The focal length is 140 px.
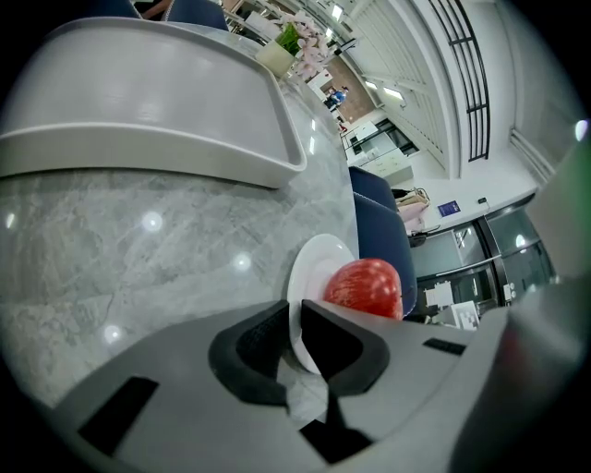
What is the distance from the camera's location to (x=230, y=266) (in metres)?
0.085

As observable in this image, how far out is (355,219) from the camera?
0.292 metres

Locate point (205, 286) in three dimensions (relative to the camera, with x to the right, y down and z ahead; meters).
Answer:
(-0.052, 0.031, 0.071)

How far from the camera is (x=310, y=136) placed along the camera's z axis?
256 millimetres

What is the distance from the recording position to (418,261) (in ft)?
8.229

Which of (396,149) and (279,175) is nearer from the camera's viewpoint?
(279,175)

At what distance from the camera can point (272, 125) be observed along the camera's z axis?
14.0 cm

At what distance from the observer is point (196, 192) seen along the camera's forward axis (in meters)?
0.079

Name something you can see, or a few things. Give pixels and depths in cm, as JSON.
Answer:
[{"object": "apple", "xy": [365, 287], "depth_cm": 11.6}]

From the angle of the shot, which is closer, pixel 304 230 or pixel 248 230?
pixel 248 230

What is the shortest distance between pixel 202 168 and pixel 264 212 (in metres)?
0.059

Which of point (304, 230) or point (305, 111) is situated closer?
point (304, 230)

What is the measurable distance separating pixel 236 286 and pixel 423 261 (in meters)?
3.776

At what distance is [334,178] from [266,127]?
18.1 centimetres

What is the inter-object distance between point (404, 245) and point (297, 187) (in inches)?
13.08

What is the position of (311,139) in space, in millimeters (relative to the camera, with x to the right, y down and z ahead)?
(35, -196, 254)

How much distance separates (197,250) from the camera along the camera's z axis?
2.87 inches

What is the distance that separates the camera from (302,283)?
12.4 cm
